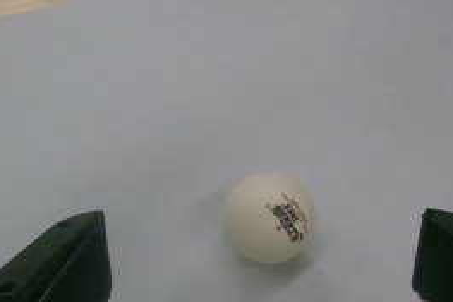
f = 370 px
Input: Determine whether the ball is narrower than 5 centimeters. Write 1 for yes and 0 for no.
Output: 1
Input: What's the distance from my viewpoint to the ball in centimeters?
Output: about 14.5 centimeters
